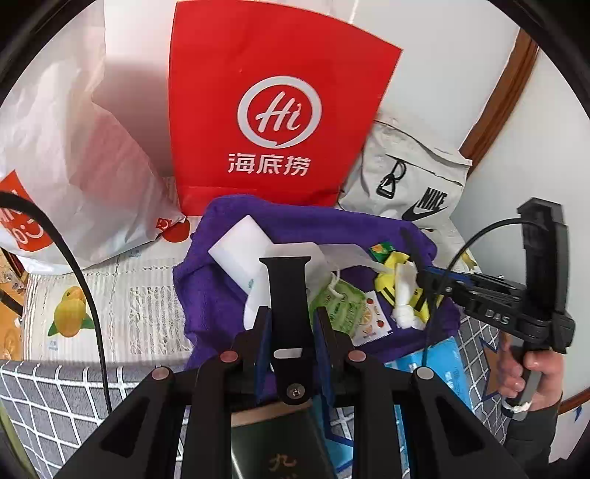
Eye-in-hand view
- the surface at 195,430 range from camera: 4 centimeters
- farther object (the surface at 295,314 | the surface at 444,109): the surface at 444,109
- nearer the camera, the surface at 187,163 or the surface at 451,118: the surface at 187,163
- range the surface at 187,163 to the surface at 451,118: 61 centimeters
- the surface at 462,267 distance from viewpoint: 40 centimeters
